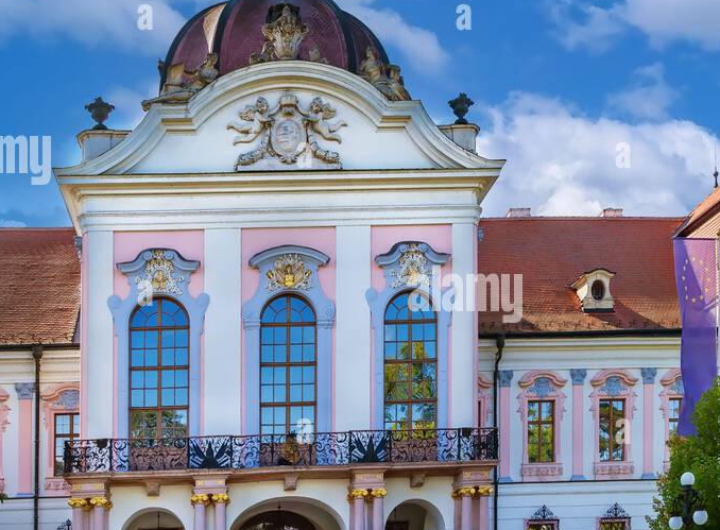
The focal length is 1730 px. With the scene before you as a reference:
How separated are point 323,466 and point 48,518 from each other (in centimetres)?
854

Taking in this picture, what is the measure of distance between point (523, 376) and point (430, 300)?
4837mm

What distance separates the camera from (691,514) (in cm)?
2780

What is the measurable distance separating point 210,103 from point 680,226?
15.4m

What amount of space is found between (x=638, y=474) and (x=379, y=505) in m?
8.31

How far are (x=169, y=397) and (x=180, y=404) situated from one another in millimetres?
285

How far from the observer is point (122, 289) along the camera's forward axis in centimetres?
4045

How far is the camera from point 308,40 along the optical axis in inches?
1645

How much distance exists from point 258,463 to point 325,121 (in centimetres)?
804

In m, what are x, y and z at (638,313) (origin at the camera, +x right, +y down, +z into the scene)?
(7.25, 1.26, 44.76)

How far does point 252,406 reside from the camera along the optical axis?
39.9 meters

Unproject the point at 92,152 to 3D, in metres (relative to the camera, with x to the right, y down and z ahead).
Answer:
(-6.23, -2.62, 41.15)

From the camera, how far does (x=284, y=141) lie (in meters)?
40.4

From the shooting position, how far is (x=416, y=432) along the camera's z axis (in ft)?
128

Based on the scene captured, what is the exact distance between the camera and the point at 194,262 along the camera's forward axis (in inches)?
1589

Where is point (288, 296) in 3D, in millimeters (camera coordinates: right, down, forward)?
(-1667, 745, 40559)

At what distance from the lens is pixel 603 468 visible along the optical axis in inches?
1706

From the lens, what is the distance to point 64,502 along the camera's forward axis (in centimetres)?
4330
